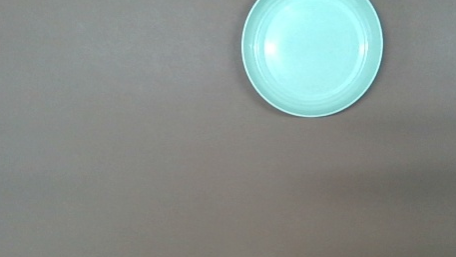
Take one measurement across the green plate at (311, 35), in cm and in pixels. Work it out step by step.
Real span ≈ 19.9 cm
Edges: (241, 45), (382, 45)
Span in the image = 382 - 241 = 141 px
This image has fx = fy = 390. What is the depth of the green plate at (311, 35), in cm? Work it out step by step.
Depth = focal length × real span / span in the image = 390 × 19.9 / 141 = 55.0 cm
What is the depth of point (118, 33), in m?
0.577
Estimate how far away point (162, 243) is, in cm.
63.1
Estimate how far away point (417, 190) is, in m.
0.601
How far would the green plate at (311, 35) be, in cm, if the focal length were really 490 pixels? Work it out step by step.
Depth = focal length × real span / span in the image = 490 × 19.9 / 141 = 69.2 cm
